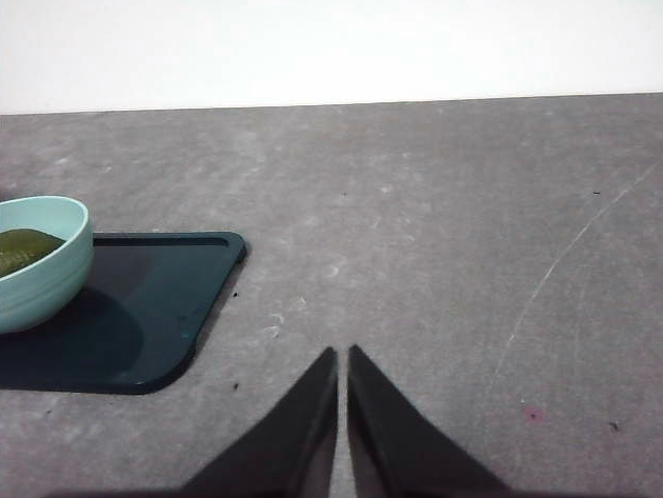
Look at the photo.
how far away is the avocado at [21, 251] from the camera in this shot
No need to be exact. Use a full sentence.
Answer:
The z-distance from the camera to the avocado at [21, 251] is 31 cm.
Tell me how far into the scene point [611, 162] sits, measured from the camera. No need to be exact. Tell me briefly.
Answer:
The picture puts point [611, 162] at a depth of 45 cm.
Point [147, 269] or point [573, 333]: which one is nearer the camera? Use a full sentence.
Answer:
The nearer to the camera, of point [147, 269] and point [573, 333], is point [573, 333].
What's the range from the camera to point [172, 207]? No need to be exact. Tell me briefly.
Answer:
The camera is separated from point [172, 207] by 46 cm.
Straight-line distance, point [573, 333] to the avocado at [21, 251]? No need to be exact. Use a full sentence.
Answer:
The segment joining point [573, 333] and the avocado at [21, 251] has a length of 35 cm.
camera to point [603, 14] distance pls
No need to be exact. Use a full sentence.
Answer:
The estimated depth of point [603, 14] from the camera is 57 cm.
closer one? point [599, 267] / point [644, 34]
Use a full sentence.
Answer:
Of point [644, 34] and point [599, 267], the one nearer the lens is point [599, 267].
